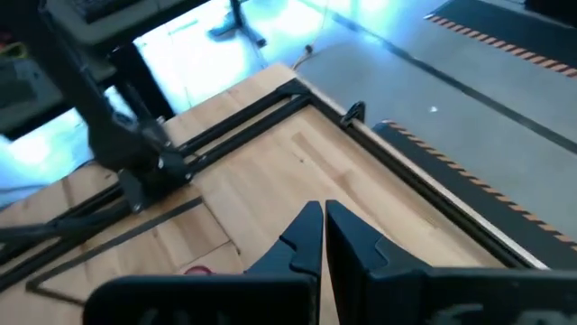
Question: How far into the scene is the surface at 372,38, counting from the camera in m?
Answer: 2.26 m

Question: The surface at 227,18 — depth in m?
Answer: 2.59 m

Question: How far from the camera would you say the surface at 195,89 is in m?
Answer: 2.09 m

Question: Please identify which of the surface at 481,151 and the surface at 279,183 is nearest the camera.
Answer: the surface at 279,183

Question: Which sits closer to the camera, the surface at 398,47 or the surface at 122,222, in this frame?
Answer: the surface at 122,222

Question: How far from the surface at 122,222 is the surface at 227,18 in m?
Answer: 2.49 m

